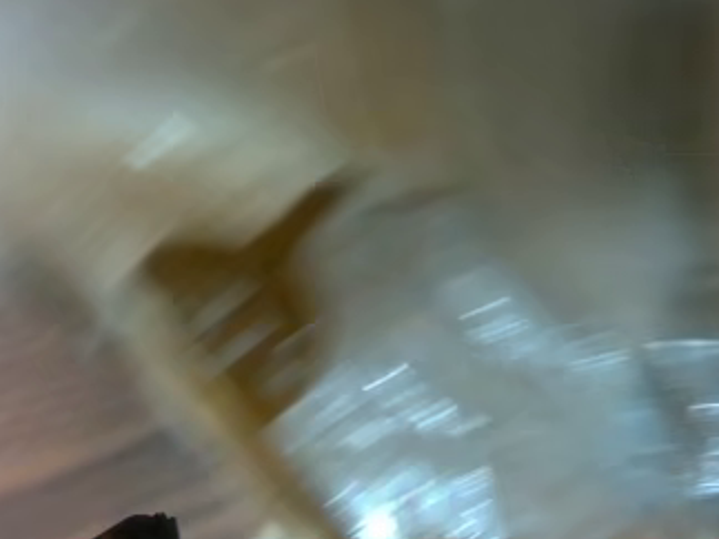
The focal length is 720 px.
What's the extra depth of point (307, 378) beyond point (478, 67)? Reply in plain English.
Point (307, 378) is more remote from the camera than point (478, 67) by 2.5 cm.
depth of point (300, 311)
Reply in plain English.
Relative to the camera, point (300, 311) sits at a depth of 12.3 cm.
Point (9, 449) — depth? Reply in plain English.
The depth at point (9, 449) is 12.8 cm.
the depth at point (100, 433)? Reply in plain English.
The camera sees point (100, 433) at a depth of 12.6 cm.
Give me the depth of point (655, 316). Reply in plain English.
From where the picture was taken, point (655, 316) is about 12.1 cm away.
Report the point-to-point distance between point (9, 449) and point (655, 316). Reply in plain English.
Measured point to point, point (9, 449) and point (655, 316) are 11.3 cm apart.
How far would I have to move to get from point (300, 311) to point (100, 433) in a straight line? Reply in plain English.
distance from point (300, 311) to point (100, 433) is roughly 3.9 cm
